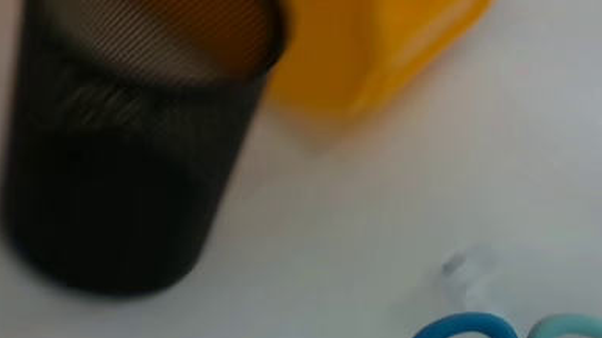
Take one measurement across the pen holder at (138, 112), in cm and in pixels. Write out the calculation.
True size ~ 7.5 cm
Opposite edges: (13, 93), (253, 115)
Size in pixels = sqrt((253 - 13)**2 + (115 - 93)**2) = 241 px
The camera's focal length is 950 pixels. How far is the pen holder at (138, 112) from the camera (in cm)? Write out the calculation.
Distance = focal length * true size / size in pixels = 950 * 7.5 / 241 = 29.6 cm
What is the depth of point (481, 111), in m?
0.490
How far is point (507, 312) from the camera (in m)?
0.406
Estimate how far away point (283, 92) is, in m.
0.426
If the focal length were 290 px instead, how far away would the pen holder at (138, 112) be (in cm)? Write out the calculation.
Distance = focal length * true size / size in pixels = 290 * 7.5 / 241 = 9.0 cm
